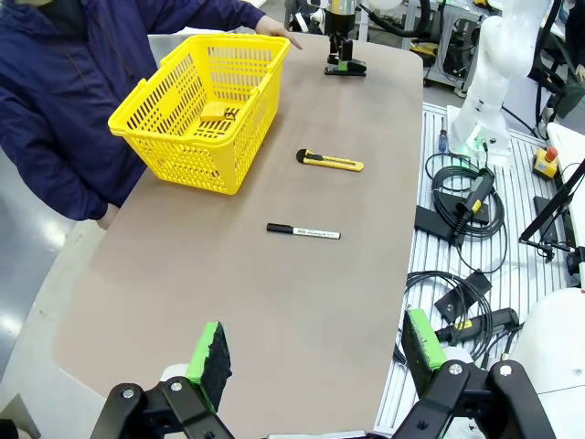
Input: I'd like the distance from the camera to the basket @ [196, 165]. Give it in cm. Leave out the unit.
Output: 56.3
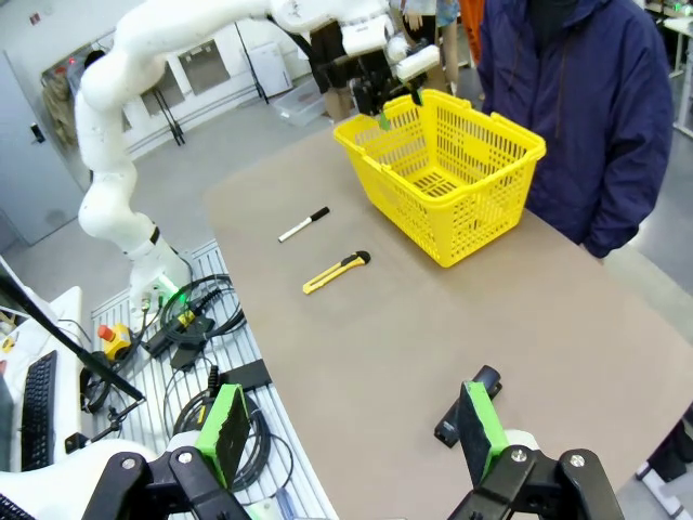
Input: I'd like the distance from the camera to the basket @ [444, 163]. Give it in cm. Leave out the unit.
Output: 83.6
